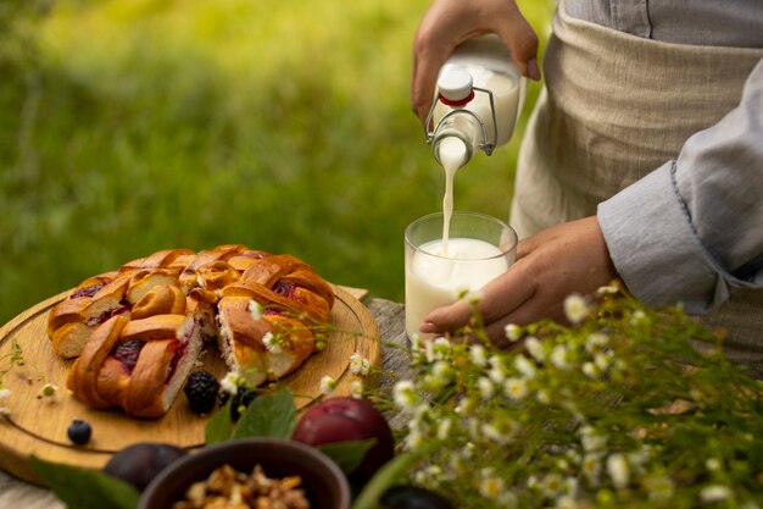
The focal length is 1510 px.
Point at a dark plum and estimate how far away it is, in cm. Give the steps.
Location: (349, 430)
Endpoints: (305, 413), (394, 452)
Size in the image = sqrt((394 - 305)^2 + (452 - 413)^2) = 97 px
Physical size: about 5.9 cm
Depth = focal length * physical size / size in the image = 1510 * 5.9 / 97 = 91.8 cm
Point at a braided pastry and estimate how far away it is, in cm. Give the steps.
Location: (182, 320)
Endpoints: (55, 349), (333, 293)
Size in the image = sqrt((333 - 55)^2 + (349 - 293)^2) = 284 px
Physical size: about 20.8 cm
Depth = focal length * physical size / size in the image = 1510 * 20.8 / 284 = 110.6 cm
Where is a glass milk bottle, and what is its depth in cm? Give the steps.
Location: (475, 100)
Endpoints: (451, 159), (499, 39)
Size in the image = sqrt((499 - 451)^2 + (159 - 39)^2) = 129 px
Physical size: about 10.3 cm
Depth = focal length * physical size / size in the image = 1510 * 10.3 / 129 = 120.6 cm
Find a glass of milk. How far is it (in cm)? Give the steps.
Location: (452, 260)
Endpoints: (406, 298), (502, 221)
Size in the image = sqrt((502 - 406)^2 + (298 - 221)^2) = 123 px
Physical size: about 9.3 cm
Depth = focal length * physical size / size in the image = 1510 * 9.3 / 123 = 114.2 cm
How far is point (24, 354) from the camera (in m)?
1.14
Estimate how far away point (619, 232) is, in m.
1.07
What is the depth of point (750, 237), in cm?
105.3
